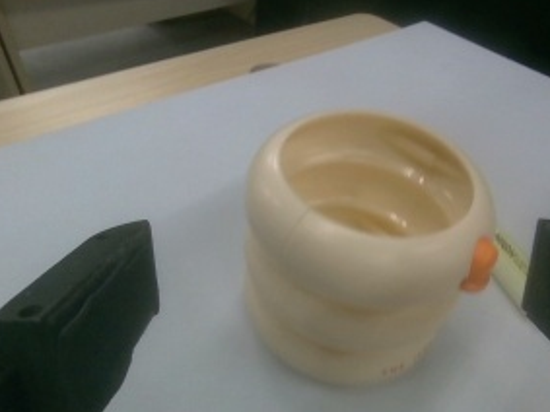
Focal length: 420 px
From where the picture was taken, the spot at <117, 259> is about 78 mm away.
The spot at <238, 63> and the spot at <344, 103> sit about 152 mm from each other.
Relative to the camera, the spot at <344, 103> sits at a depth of 390 mm.
